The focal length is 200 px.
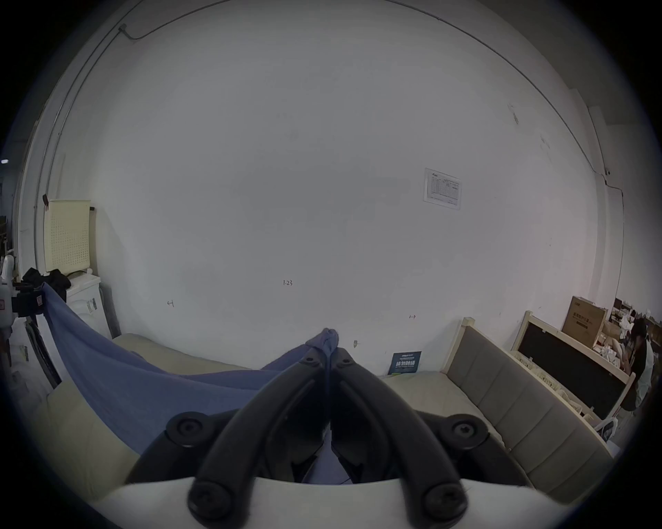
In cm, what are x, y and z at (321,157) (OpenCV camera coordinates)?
(-4.0, -44.4, 73.7)

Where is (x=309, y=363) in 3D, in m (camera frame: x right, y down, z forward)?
(-0.011, 0.048, 0.088)

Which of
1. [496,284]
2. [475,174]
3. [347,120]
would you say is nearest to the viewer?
[347,120]

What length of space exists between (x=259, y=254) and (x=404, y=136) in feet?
2.764

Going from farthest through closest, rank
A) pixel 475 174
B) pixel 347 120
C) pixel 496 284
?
1. pixel 496 284
2. pixel 475 174
3. pixel 347 120

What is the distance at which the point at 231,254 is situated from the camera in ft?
2.558

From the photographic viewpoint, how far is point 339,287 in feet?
2.759

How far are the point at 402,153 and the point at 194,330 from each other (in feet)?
4.364

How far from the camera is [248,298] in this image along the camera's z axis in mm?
817

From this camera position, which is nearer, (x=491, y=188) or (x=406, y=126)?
(x=406, y=126)

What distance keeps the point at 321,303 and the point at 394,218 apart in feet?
1.605

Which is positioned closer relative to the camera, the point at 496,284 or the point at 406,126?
the point at 406,126

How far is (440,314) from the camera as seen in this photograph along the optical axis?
35.88 inches

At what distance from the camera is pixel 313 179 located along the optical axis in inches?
29.60

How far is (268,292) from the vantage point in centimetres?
81.9

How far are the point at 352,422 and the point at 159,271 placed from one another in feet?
3.730

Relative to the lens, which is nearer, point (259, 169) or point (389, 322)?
point (259, 169)

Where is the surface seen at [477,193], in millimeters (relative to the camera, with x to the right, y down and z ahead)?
(778, -380, 807)

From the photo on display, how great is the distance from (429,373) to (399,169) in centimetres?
108.4

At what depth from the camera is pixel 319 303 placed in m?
0.846

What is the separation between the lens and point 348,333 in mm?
885

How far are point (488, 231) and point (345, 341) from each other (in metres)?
0.975

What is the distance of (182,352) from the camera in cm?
81.1
